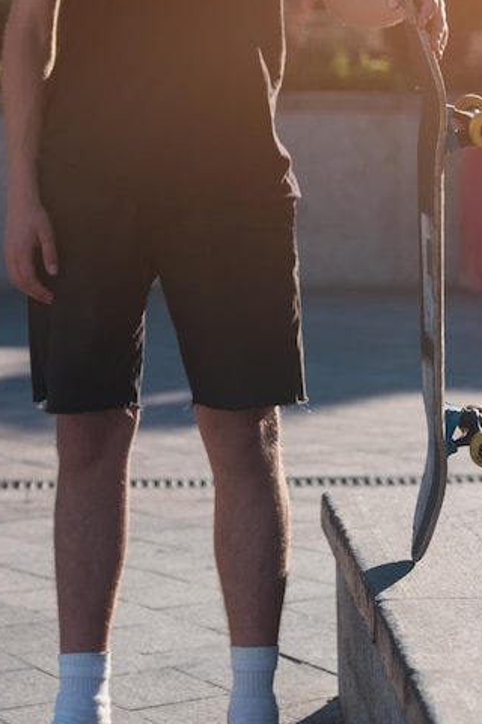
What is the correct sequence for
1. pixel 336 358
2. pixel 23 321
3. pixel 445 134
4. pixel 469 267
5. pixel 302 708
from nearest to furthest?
1. pixel 445 134
2. pixel 302 708
3. pixel 336 358
4. pixel 23 321
5. pixel 469 267

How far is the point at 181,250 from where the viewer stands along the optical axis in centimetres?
481

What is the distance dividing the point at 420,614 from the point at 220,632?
2300 millimetres

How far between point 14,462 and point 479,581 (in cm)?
592

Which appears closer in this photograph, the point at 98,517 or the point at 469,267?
the point at 98,517

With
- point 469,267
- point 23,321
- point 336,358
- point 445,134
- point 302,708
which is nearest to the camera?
point 445,134

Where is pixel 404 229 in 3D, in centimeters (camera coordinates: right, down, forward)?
(129, -104, 2244)

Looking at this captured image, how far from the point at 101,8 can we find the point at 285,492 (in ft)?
3.03

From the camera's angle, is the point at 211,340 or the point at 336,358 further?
the point at 336,358

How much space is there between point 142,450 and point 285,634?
4326 mm

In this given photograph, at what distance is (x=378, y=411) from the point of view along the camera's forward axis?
12.1 meters

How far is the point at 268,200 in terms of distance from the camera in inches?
192

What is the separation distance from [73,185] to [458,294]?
55.2 ft

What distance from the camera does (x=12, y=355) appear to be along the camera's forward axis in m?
15.3

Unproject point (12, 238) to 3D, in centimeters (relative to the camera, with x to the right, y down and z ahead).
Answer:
(-39, -21, 481)

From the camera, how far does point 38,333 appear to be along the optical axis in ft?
16.3

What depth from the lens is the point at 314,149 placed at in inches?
890

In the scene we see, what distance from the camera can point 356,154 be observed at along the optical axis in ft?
74.0

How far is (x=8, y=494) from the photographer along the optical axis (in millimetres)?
9404

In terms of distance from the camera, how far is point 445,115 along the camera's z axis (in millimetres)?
4441

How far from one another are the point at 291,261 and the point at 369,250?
57.9ft

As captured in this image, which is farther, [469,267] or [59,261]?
[469,267]

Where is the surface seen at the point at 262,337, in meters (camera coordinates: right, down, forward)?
(0.04, -0.04, 4.83)
